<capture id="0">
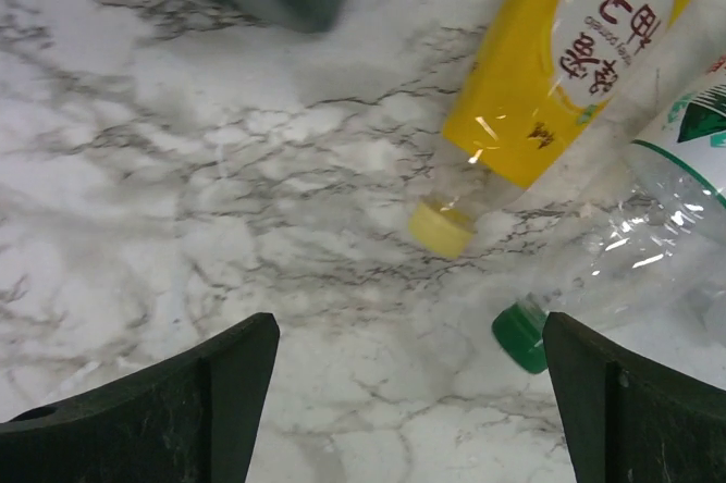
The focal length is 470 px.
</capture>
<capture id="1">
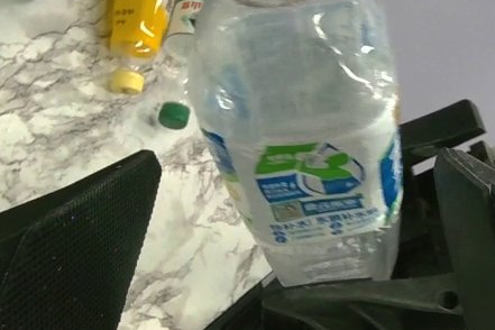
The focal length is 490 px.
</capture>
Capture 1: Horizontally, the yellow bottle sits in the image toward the left.
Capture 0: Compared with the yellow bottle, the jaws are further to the left in the image.
